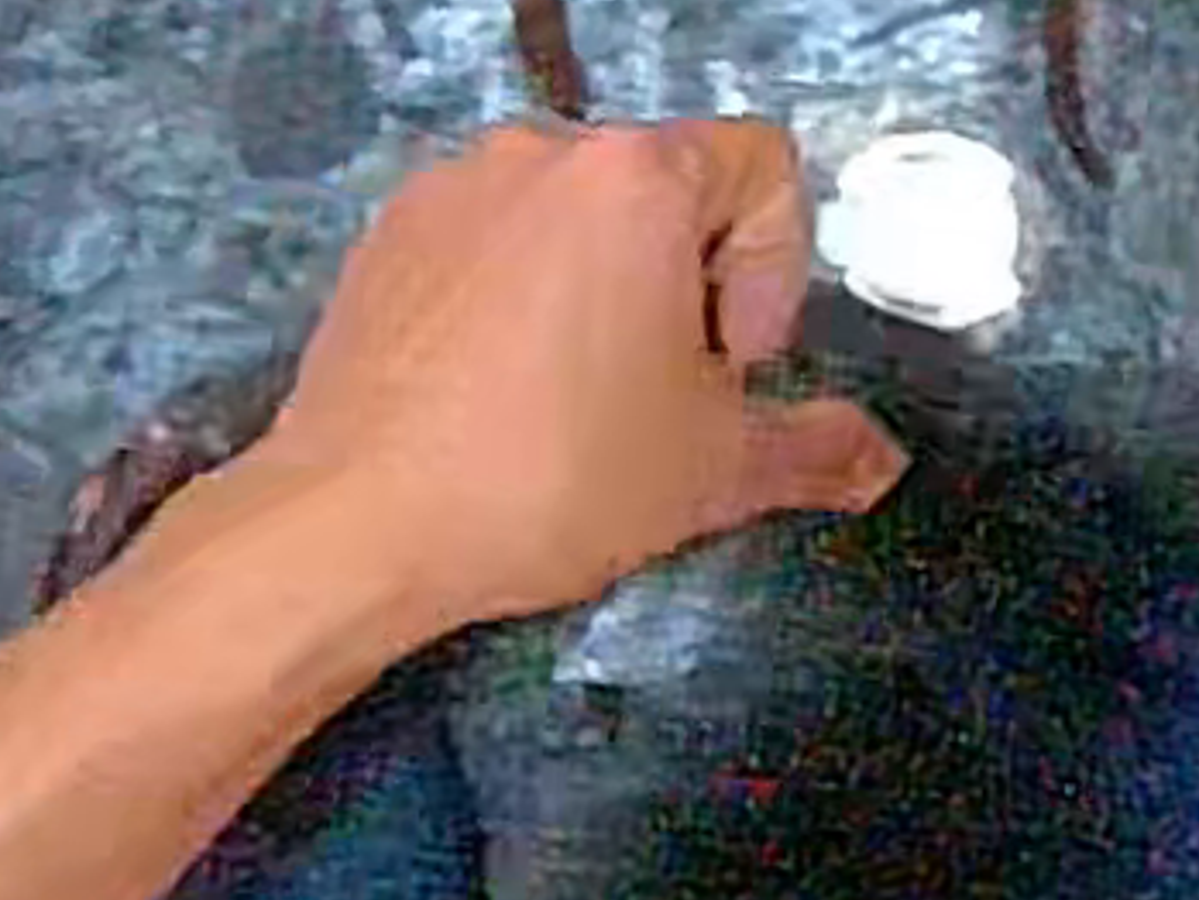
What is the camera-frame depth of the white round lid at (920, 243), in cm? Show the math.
Edges: (814, 231), (1025, 231)
Actual size across the line of sight ≈ 5.3 cm
Size in the image = 1025 - 814 = 211 px
Focal length ≈ 2070 px
Distance = focal length · actual size / size in the image = 2070 · 5.3 / 211 = 52.0 cm
